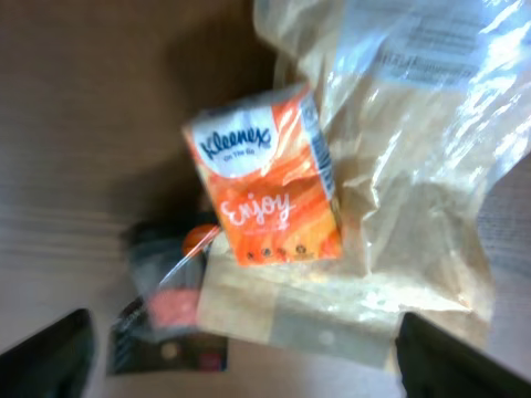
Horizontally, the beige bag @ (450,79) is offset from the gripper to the right.
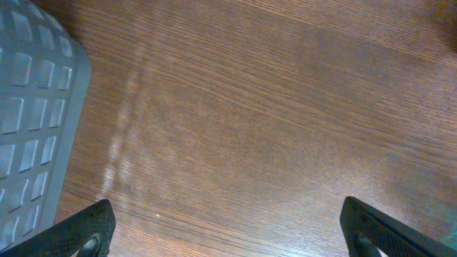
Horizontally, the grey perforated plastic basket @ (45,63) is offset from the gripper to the left.
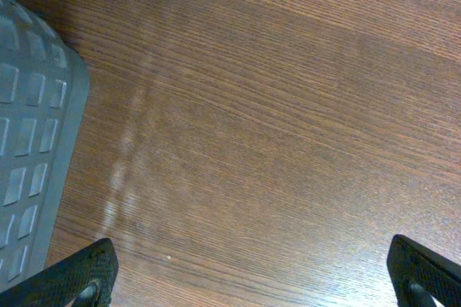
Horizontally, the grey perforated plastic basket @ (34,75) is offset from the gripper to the left.
